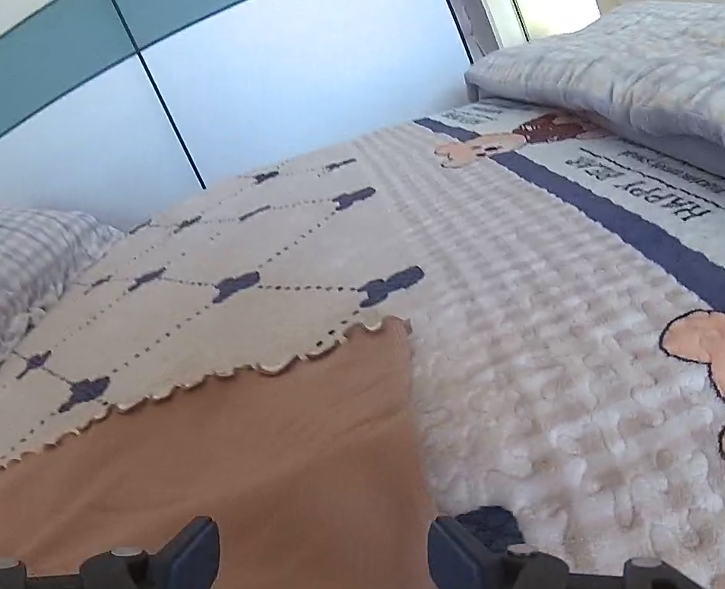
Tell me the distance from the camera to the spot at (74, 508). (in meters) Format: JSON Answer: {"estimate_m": 0.30}
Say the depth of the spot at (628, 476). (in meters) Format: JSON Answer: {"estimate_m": 0.20}
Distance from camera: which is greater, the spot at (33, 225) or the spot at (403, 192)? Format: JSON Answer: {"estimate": "spot at (33, 225)"}
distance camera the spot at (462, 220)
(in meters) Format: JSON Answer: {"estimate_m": 0.53}
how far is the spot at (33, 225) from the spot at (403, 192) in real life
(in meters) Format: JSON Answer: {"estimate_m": 0.78}
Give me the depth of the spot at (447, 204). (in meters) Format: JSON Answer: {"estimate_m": 0.59}
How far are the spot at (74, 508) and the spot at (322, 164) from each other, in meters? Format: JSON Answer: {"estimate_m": 0.82}
